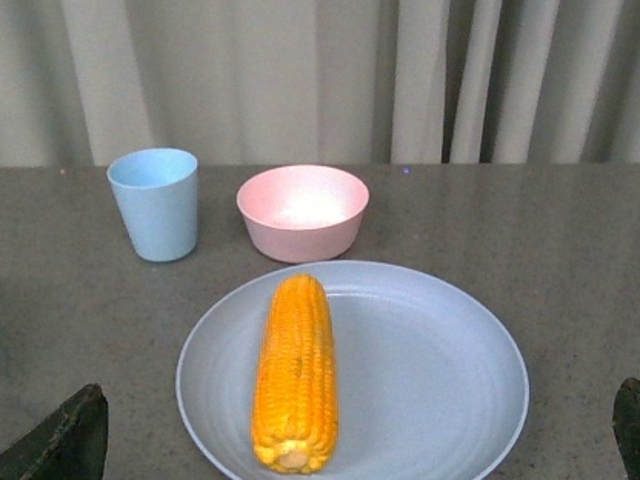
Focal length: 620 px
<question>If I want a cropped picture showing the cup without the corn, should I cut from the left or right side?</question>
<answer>right</answer>
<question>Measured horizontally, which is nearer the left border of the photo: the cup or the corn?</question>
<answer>the cup</answer>
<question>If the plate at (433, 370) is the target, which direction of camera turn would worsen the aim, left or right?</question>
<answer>left</answer>
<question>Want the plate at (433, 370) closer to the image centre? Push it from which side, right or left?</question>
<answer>right</answer>
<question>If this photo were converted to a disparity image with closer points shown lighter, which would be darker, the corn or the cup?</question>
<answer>the cup</answer>
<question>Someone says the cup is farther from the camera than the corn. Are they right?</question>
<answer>yes</answer>
